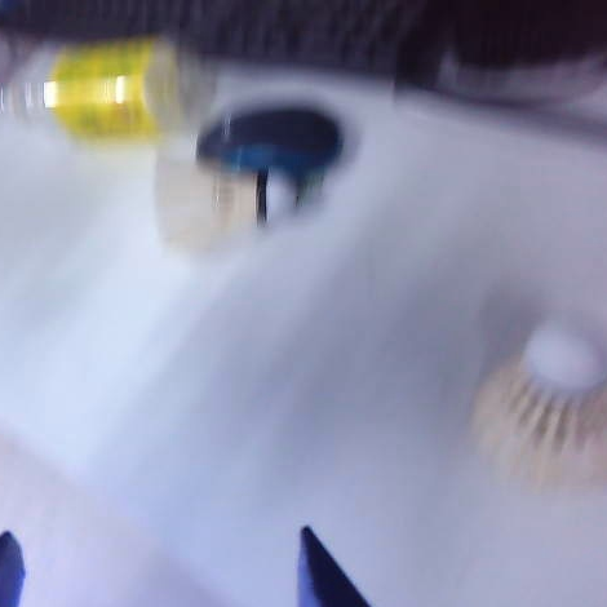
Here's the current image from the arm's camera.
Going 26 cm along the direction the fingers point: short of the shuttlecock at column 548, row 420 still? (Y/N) N.
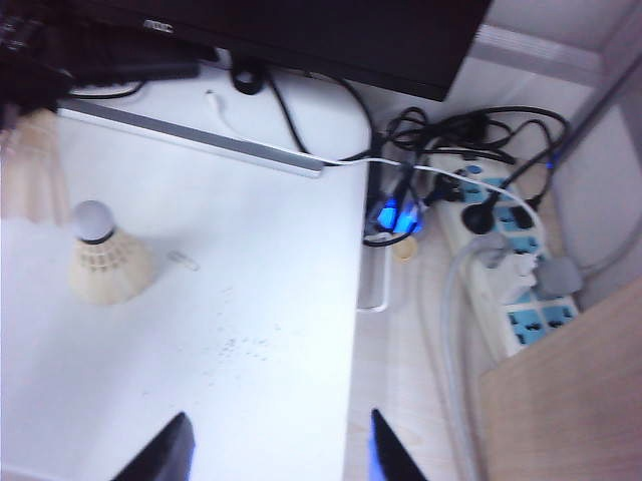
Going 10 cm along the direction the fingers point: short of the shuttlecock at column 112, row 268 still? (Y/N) Y.
